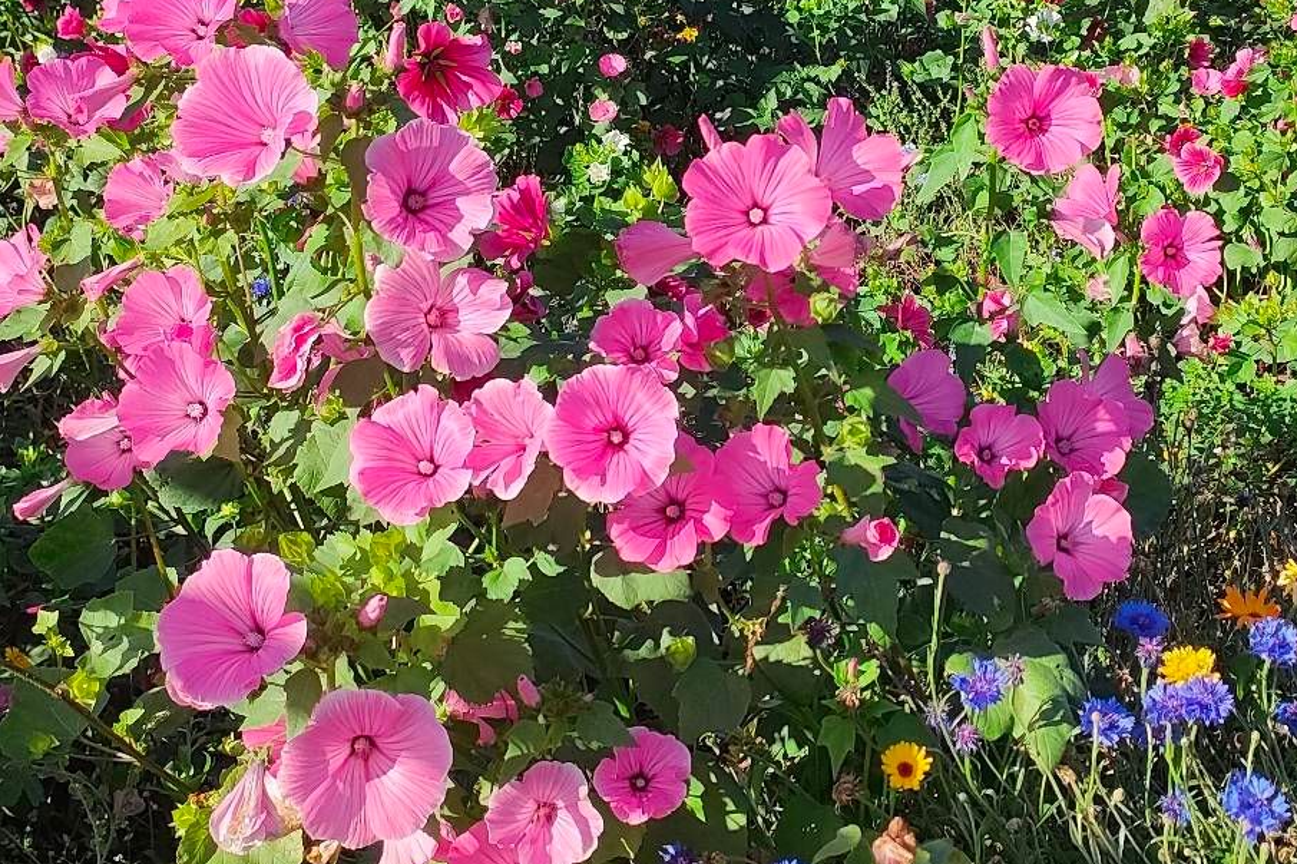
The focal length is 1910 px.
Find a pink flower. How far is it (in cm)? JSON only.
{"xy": [366, 768], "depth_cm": 83.5}
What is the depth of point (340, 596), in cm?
83.5
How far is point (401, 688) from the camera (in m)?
0.84
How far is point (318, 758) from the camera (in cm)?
83.2
